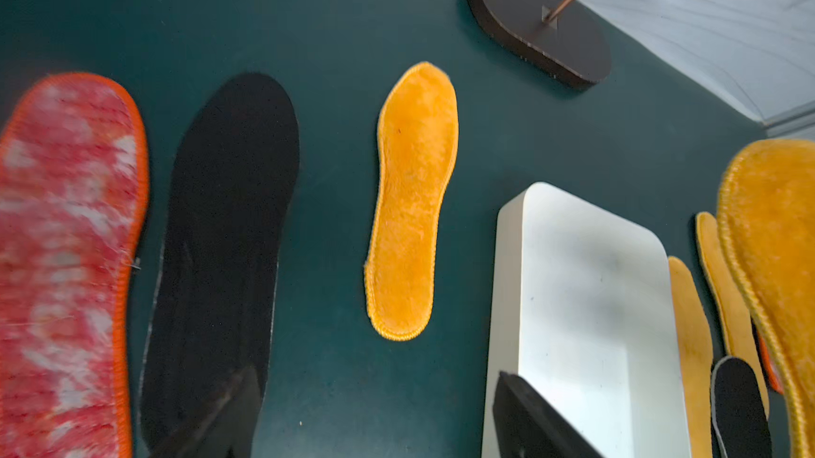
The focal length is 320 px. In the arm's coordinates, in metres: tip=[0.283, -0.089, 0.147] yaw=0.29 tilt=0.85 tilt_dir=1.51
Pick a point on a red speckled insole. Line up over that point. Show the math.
Red speckled insole: pixel (57, 282)
Where the gripper would land: (307, 356)
Offset right in the image ≈ -0.138 m
Offset up in the image ≈ 0.039 m
Image right, in the arm's axes = (cos(yaw), sin(yaw)) = (cos(0.29), sin(0.29)) = (0.958, 0.286)
Image up, in the arm's axes = (-sin(yaw), cos(yaw)) = (-0.286, 0.958)
Move = offset right * image right + offset up * image up = -0.138 * (0.958, 0.286) + 0.039 * (-0.286, 0.958) = (-0.143, -0.002) m
New position = tip + move = (0.283, -0.089) + (-0.143, -0.002) = (0.140, -0.091) m
Distance to move = sqrt((-0.143)^2 + (-0.002)^2) = 0.143 m
Lined up before the move (within 0.02 m)? 0.143 >= 0.02, so no
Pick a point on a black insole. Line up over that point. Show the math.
Black insole: pixel (224, 233)
Where the gripper would land: (307, 356)
Offset right in the image ≈ -0.060 m
Offset up in the image ≈ 0.073 m
Image right, in the arm's axes = (cos(yaw), sin(yaw)) = (cos(0.29), sin(0.29)) = (0.958, 0.286)
Image up, in the arm's axes = (-sin(yaw), cos(yaw)) = (-0.286, 0.958)
Move = offset right * image right + offset up * image up = -0.060 * (0.958, 0.286) + 0.073 * (-0.286, 0.958) = (-0.078, 0.053) m
New position = tip + move = (0.283, -0.089) + (-0.078, 0.053) = (0.205, -0.036) m
Distance to move = sqrt((-0.078)^2 + 0.053^2) = 0.094 m
Lined up before the move (within 0.02 m)? 0.094 >= 0.02, so no
